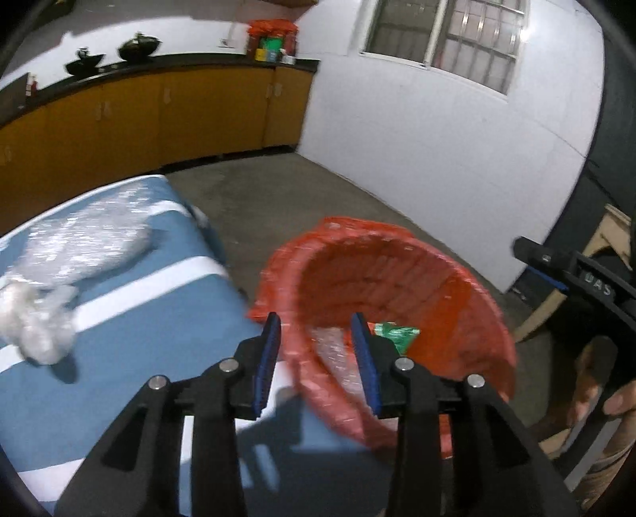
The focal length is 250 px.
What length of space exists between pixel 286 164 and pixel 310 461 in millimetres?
1894

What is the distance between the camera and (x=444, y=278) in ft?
1.05

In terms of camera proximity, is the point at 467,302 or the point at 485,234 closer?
the point at 467,302

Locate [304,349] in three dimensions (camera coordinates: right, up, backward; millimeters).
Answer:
(-9, -62, -163)

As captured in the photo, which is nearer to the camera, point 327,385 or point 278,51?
point 327,385

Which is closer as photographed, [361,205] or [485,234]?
[485,234]

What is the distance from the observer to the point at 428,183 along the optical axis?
1309 millimetres

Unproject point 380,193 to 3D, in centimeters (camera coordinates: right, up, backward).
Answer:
(43.3, 45.5, -159.7)

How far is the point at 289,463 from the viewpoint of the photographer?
0.349 ft

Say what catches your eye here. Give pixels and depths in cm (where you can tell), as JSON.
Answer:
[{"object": "white plastic wad", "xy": [38, 321]}, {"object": "red bag", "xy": [457, 278], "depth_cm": 30.4}, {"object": "wooden board", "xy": [556, 294]}, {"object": "crumpled green bag", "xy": [395, 334]}]

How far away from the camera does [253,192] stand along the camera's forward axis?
136.3cm

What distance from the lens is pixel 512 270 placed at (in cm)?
106.4

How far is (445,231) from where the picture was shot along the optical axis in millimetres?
1334

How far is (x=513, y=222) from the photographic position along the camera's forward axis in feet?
3.24

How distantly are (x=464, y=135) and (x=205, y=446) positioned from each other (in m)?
1.48

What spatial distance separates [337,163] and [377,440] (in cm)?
185.0

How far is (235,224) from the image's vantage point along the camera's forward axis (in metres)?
1.11

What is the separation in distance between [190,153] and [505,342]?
1788 mm
